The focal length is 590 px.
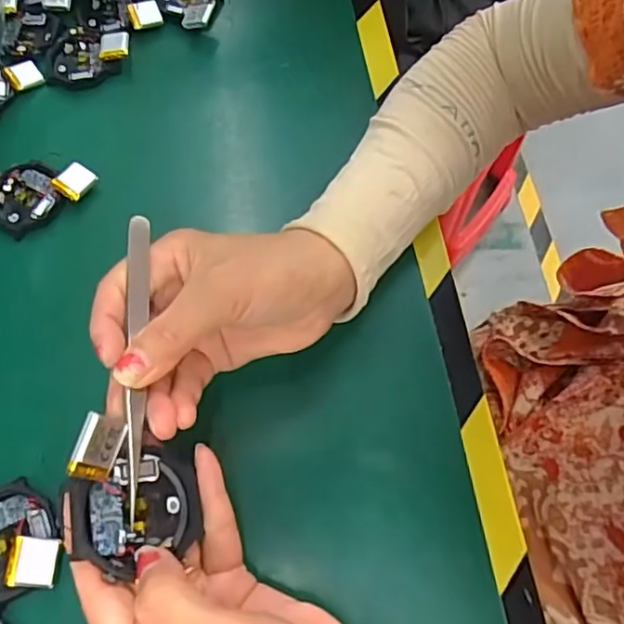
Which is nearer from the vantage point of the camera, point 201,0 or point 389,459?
point 389,459

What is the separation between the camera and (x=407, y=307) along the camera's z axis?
0.346 metres

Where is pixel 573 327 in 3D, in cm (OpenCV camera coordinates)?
(18.8, 0.9, 47.1)

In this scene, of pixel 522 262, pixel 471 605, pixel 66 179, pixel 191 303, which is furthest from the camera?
pixel 522 262

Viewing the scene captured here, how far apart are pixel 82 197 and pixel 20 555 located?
20.7cm

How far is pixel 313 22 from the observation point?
1.447 ft

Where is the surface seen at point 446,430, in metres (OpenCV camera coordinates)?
(0.068, 0.061, 0.335)

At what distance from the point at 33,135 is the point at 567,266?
451mm

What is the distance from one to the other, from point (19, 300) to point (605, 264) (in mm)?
469

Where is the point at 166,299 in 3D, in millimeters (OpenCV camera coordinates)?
(-68, -6, 268)

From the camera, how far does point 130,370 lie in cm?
23.3

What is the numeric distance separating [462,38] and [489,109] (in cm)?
5.0

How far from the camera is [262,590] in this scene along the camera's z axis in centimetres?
25.5

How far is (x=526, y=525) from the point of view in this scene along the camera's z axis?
0.467 meters

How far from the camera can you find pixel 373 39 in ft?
1.510

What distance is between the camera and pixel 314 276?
0.265m

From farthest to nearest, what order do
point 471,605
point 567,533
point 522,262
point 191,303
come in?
1. point 522,262
2. point 567,533
3. point 471,605
4. point 191,303

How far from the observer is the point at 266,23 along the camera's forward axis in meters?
0.435

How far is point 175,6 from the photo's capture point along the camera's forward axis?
1.407 ft

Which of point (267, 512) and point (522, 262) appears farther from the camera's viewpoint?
point (522, 262)

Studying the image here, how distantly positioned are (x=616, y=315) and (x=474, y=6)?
1.188 ft

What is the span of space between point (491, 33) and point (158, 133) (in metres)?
0.220
